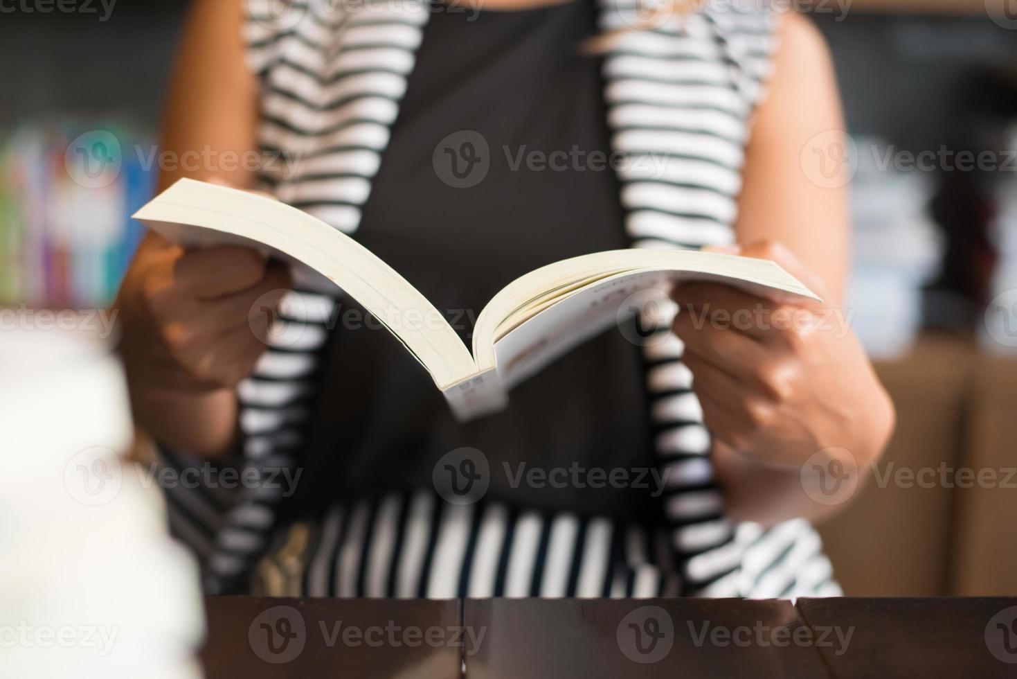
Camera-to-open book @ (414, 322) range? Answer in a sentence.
Measured from the camera, the open book @ (414, 322) is 48.9 centimetres away.
